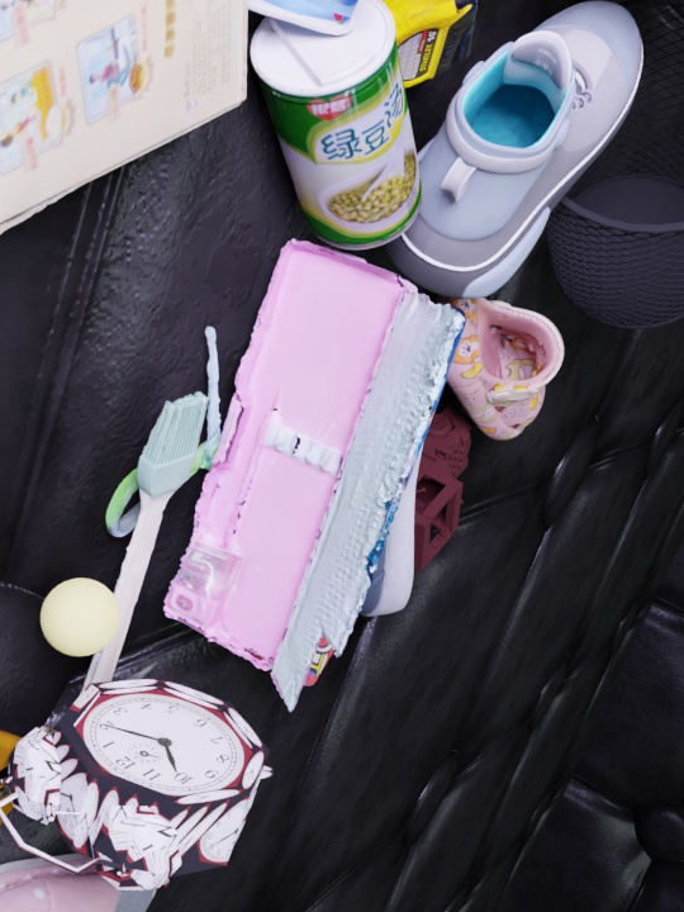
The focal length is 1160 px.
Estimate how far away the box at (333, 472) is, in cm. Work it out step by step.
Opposite edges: (380, 267), (249, 663)
Physical size across the view ~ 22.3 cm
Size in pixels = sqrt((380 - 249)**2 + (663 - 267)**2) = 417 px
Depth = focal length * physical size / size in pixels = 1160 * 22.3 / 417 = 62.0 cm
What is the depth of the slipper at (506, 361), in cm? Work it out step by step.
Opposite edges: (504, 301), (504, 441)
Physical size across the view ~ 10.8 cm
Size in pixels = 441 - 301 = 140 px
Depth = focal length * physical size / size in pixels = 1160 * 10.8 / 140 = 89.5 cm
